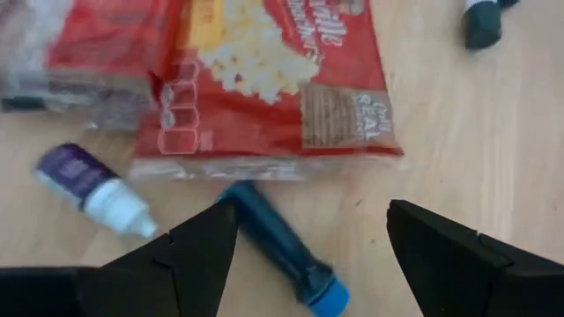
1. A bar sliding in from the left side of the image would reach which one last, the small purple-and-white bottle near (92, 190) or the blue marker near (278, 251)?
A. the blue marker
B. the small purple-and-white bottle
A
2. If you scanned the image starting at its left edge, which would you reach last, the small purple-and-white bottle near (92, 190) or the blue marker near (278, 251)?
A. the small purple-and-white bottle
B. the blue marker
B
